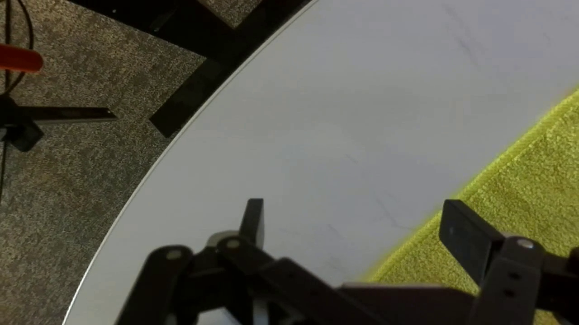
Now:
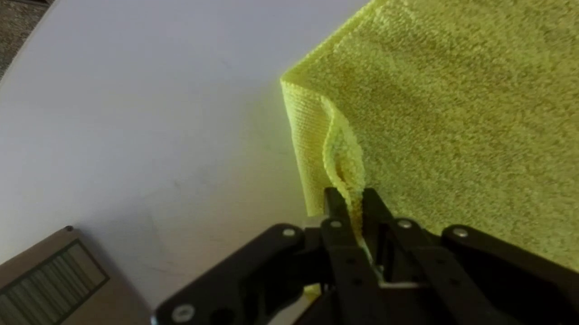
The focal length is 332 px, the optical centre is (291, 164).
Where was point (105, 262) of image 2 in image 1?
out of view
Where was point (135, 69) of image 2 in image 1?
[267, 173]
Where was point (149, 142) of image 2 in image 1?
[281, 237]
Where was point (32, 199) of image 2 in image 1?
hidden
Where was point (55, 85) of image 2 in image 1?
[187, 199]
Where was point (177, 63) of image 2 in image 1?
[307, 163]
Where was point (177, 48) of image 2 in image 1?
[307, 149]
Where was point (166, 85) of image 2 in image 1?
[297, 183]
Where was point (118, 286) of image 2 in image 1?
out of view
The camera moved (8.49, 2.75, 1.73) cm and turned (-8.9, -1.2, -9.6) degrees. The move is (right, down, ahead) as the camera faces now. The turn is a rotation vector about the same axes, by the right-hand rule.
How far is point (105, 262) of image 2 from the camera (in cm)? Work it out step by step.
Same point in image 1: out of view, so can't triangulate
Estimated depth ≈ 25.4 cm
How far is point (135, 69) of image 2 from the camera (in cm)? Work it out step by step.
Same point in image 1: (267, 173)
Lens distortion: small
Without the rotation = (267, 173) rotated by (8.9, 1.2, 9.6) degrees = (277, 118)
Shift in x = 277 − 135 = 142 px
Pixels from centre = 277 − 291 = -14 px
Depth = (focal length × move right − pixels from centre × move ahead) ÷ shift = (332 × 8.49 − (-14) × 1.73) ÷ 142 = (2818.68 − (-24.22)) ÷ 142 = 2842.9 ÷ 142 = 20.0 cm
